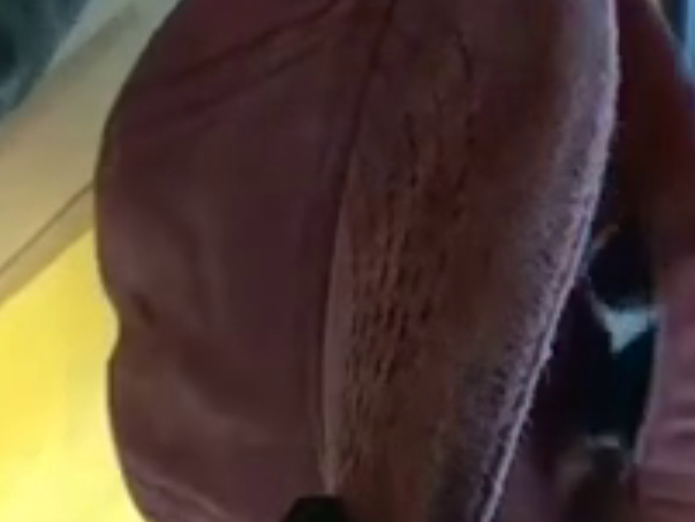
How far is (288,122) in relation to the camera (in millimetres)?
125

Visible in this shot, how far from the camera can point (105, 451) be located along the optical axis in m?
0.433

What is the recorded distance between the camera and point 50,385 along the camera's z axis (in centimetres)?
39.7

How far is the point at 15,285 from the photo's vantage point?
1.225 feet

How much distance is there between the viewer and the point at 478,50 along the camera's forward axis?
0.097 metres

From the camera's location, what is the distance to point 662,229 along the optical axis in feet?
0.667

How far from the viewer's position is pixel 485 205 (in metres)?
0.090

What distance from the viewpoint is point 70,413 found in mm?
411

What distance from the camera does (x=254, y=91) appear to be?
0.131 meters
